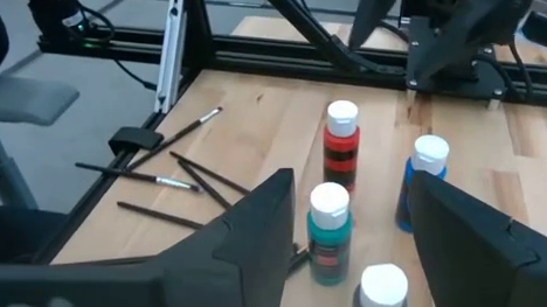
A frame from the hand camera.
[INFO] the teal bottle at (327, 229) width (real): 0.03 meters
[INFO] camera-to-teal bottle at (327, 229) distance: 0.27 meters
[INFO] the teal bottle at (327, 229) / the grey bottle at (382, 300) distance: 0.07 meters
